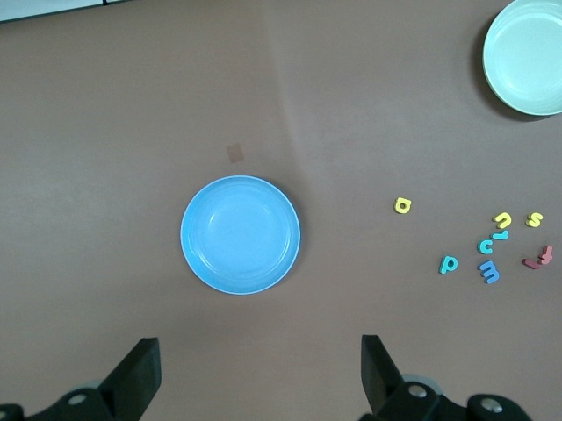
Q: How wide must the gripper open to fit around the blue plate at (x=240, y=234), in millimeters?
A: about 198 mm
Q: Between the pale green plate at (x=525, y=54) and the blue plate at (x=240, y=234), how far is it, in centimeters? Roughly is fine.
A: about 57 cm
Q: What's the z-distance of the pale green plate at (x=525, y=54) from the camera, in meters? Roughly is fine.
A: about 0.57 m
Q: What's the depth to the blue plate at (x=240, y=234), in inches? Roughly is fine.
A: about 23 in
